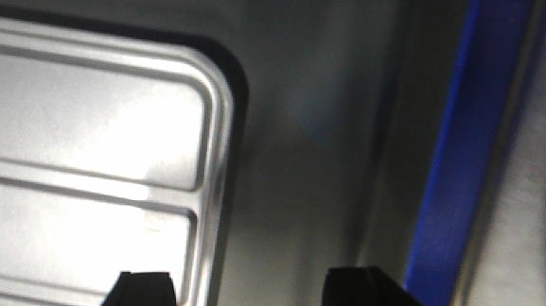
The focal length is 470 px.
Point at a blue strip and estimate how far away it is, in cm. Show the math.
Pixel: (470, 132)
Endpoints: (440, 129), (494, 141)
Size in pixels = √((494 - 440)² + (141 - 129)²) = 55 px
True size ≈ 1.7 cm
Depth = focal length × true size / size in pixels = 470 × 1.7 / 55 = 14.5 cm
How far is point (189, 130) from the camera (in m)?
0.142
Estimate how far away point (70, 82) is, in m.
0.147
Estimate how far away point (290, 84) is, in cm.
14.6
